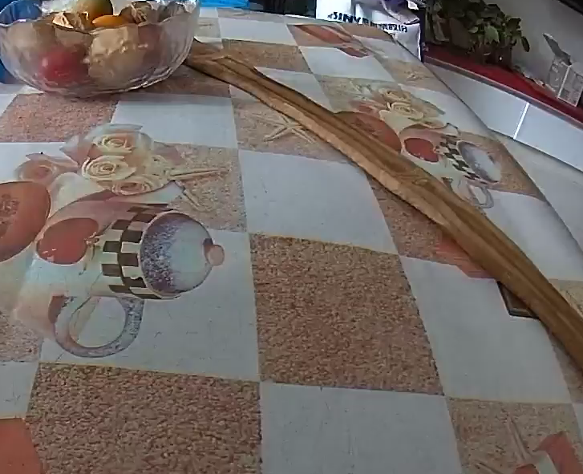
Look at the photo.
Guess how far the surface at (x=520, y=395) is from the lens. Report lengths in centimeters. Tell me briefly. The camera sees the surface at (x=520, y=395) at a depth of 15.5 cm.
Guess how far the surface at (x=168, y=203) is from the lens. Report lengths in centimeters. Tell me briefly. The camera sees the surface at (x=168, y=203) at a depth of 18.7 cm.
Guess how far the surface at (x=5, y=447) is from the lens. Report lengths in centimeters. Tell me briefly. The camera sees the surface at (x=5, y=447) at a depth of 9.8 cm.
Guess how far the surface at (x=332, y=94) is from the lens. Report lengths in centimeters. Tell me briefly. The camera sees the surface at (x=332, y=94) at a depth of 31.9 cm.
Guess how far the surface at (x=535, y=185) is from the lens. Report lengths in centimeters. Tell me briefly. The camera sees the surface at (x=535, y=185) at a depth of 28.5 cm.
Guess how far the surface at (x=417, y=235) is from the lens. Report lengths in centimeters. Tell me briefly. The camera sees the surface at (x=417, y=235) at a depth of 21.1 cm.
